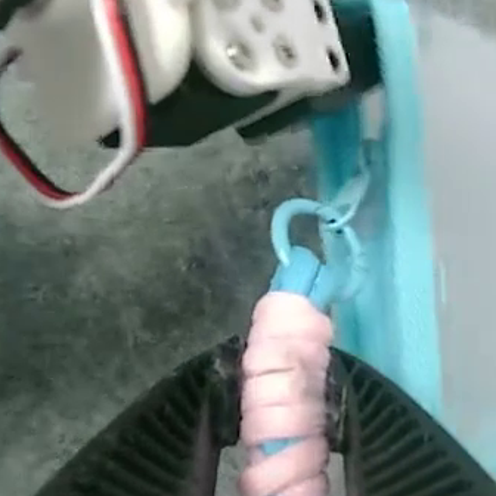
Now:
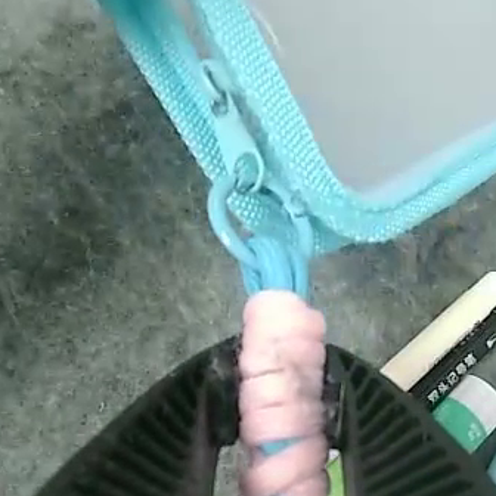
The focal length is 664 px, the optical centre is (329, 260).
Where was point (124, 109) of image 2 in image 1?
[261, 179]
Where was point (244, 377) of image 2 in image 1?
moved
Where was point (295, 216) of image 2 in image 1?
moved
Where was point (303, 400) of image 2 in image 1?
moved
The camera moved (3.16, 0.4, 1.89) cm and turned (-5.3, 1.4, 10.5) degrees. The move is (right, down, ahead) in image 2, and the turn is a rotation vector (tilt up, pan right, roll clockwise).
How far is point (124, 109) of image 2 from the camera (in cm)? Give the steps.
Same point in image 1: (261, 179)
Lens distortion: small
With the camera's turn undone = (261, 179) rotated by (5.3, -1.4, -10.5) degrees = (224, 131)
Shift in x = 224 - 124 = 100 px
Pixels from centre = 224 - 329 = -105 px
Depth = (focal length · move right - pixels from centre · move ahead) / shift = (664 · 3.16 - (-105) · 1.89) / 100 = (2098.24 - (-198.45)) / 100 = 2296.69 / 100 = 23.0 cm
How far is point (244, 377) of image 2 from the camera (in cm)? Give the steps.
Same point in image 1: it moved, so can't triangulate
Estimated depth ≈ 12.0 cm
